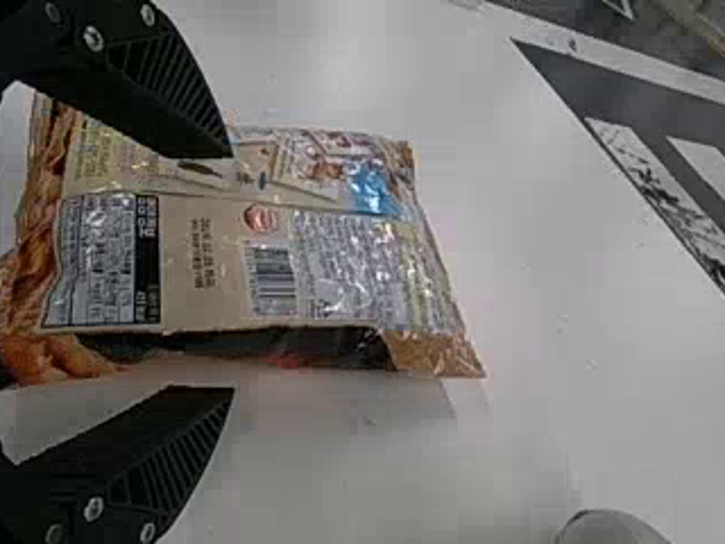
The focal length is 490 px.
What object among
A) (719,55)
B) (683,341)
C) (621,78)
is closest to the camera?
(683,341)

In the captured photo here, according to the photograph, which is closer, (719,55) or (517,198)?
(517,198)

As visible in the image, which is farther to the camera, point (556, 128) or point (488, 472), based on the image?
point (556, 128)

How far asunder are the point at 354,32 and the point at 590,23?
461.5 cm

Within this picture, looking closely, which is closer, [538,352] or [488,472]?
[488,472]

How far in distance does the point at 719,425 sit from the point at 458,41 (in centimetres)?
50.8

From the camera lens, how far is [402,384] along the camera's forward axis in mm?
257

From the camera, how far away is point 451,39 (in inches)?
23.98

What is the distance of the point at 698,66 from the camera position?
4728mm

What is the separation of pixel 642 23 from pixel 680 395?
615.4cm

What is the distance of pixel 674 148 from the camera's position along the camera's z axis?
2.868 m

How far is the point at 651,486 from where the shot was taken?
262mm

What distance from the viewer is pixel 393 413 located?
24.3 cm

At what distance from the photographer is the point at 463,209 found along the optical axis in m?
0.376

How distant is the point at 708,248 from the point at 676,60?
3422mm

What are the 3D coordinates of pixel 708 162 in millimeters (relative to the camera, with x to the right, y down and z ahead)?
(2204, -703, 2950)

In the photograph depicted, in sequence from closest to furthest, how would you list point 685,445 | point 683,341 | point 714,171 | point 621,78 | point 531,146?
point 685,445 → point 683,341 → point 531,146 → point 714,171 → point 621,78

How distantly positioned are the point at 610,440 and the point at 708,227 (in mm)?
2604

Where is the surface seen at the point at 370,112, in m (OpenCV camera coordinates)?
(0.008, -0.139, 0.429)

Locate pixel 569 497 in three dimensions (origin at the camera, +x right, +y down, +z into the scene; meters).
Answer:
(0.106, 0.115, 0.243)

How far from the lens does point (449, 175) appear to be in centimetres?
40.3

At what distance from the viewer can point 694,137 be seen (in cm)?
317.1

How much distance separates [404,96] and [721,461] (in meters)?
0.386
